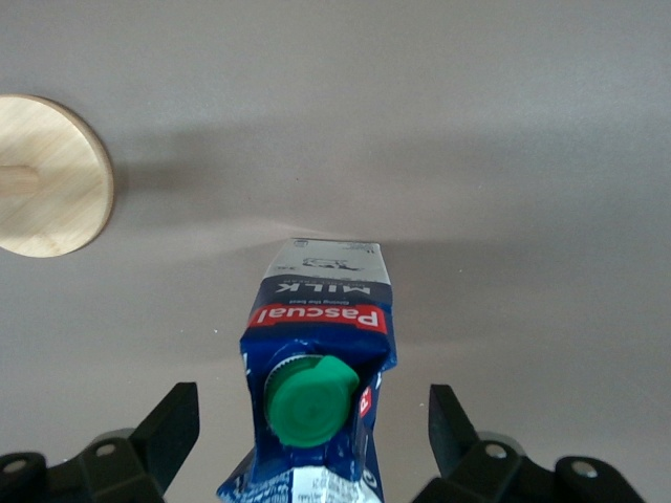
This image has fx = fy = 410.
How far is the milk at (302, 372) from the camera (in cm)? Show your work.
Physical span ≈ 4.9 cm
Endpoints: (245, 367), (381, 380)
Span in pixels = √((381 − 245)² + (380 − 367)²) = 137 px
Depth = focal length × physical span ÷ span in pixels = 410 × 4.9 ÷ 137 = 14.7 cm
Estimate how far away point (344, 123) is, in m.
0.30
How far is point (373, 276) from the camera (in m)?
0.22
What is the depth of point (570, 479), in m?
0.09
